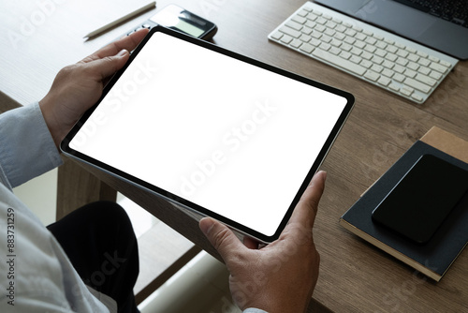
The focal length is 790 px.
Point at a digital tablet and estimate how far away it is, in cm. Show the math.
Pixel: (212, 130)
Edge pixels: (89, 111), (328, 150)
Size in the image = √((328 - 89)² + (150 - 111)²) = 242 px
Physical size ≈ 31.9 cm
Distance from the camera = focal length × physical size / size in the image = 790 × 31.9 / 242 = 104.1 cm
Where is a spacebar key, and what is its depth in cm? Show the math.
Pixel: (339, 61)
Edge pixels: (314, 51), (365, 71)
Size in the image = √((365 - 314)² + (71 - 51)²) = 55 px
Physical size ≈ 8.7 cm
Distance from the camera = focal length × physical size / size in the image = 790 × 8.7 / 55 = 125.0 cm
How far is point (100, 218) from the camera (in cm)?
122.2
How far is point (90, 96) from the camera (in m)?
1.102
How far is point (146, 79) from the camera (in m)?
1.079
